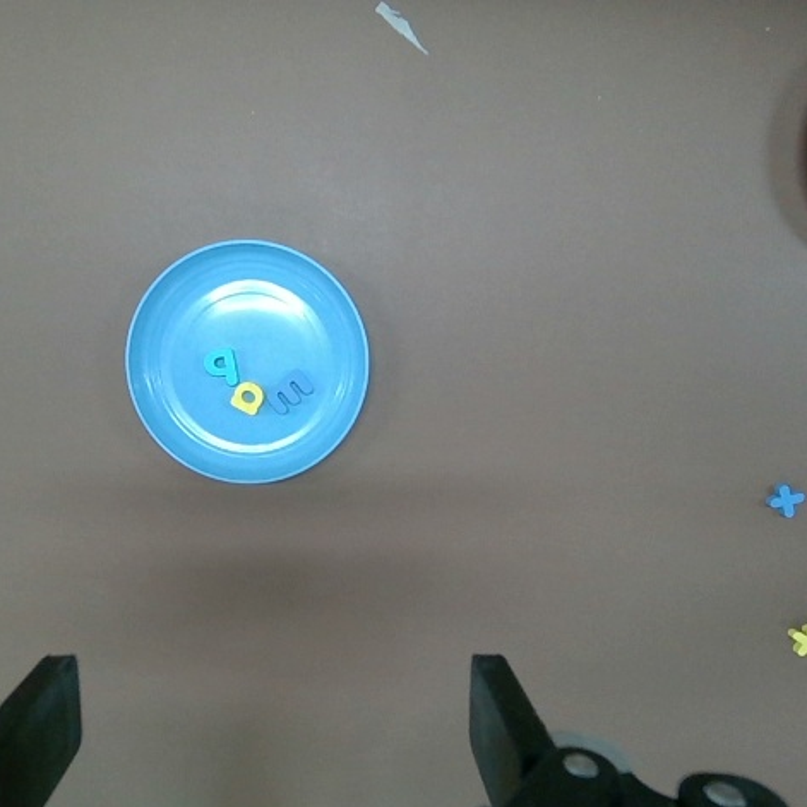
**Determine whether the blue plate located at (179,430) is within 30 cm of the end-effector fingertips. Return a boolean.**
false

